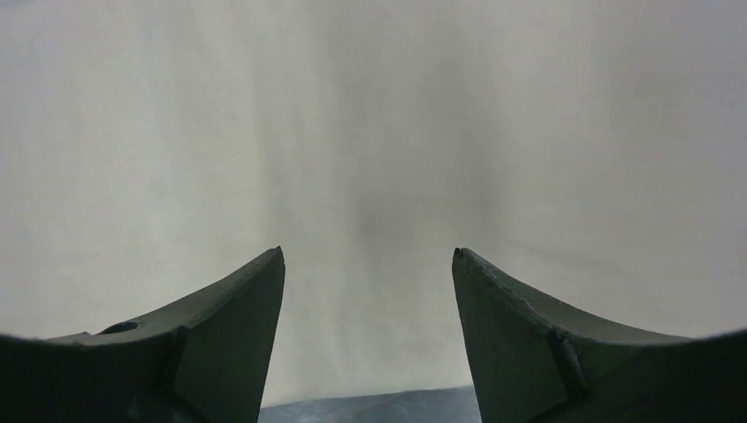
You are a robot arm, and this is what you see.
Given the gripper's current pointing direction, how far ahead of the fingertips is the beige cloth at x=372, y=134?
Along where the gripper points, the separation between its tips and the beige cloth is 10.4 centimeters.
aligned with the beige cloth within 5 centimeters?
Yes.
